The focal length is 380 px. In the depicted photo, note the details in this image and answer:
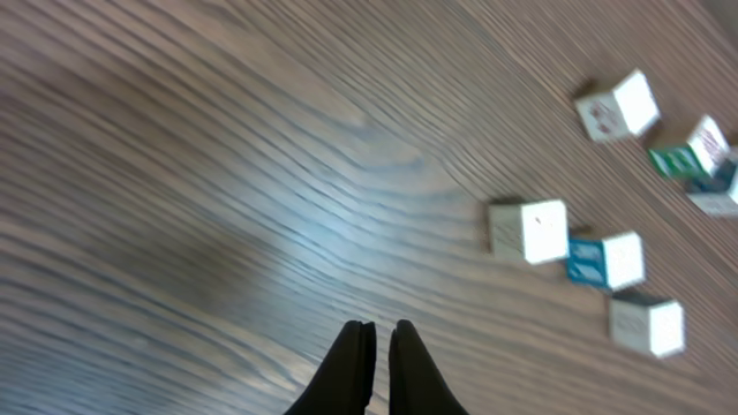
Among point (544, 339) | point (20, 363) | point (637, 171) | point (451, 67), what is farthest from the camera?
point (637, 171)

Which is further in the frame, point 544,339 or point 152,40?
point 544,339

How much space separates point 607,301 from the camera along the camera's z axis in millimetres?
266

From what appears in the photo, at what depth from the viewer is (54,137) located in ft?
0.485

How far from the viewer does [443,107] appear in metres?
0.214

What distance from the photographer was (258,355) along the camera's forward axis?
17.8 centimetres

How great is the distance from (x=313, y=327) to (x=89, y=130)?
131 mm

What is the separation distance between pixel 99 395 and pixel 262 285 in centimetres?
7.8

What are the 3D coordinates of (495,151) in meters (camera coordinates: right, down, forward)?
(0.076, -0.035, 0.228)

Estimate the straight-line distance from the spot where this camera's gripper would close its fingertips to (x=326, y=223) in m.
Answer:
0.100

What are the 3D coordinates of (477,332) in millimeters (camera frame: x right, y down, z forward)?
(64, 74, 225)

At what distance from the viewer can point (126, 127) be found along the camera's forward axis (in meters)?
0.157

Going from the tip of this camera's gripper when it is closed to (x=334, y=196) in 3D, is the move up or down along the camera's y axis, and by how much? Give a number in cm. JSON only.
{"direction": "up", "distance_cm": 4.0}

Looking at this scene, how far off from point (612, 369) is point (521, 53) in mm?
232

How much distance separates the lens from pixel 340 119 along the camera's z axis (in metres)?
0.191

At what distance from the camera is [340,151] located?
19.1cm

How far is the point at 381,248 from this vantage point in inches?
7.88

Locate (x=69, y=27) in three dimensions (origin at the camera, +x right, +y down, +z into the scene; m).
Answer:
(-0.121, -0.073, 0.149)

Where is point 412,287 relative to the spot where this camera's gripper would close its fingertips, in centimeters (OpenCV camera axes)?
(2.4, 1.0, 11.3)

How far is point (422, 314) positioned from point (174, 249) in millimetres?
131

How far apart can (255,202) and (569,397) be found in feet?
0.799

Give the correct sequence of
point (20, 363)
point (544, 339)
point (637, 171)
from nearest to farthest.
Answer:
point (20, 363)
point (544, 339)
point (637, 171)

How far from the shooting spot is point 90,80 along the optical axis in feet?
0.498

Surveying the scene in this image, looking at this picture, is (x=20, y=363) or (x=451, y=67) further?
(x=451, y=67)

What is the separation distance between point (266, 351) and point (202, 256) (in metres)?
0.055

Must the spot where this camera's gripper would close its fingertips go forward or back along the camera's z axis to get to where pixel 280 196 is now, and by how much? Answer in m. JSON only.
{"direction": "forward", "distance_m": 0.085}
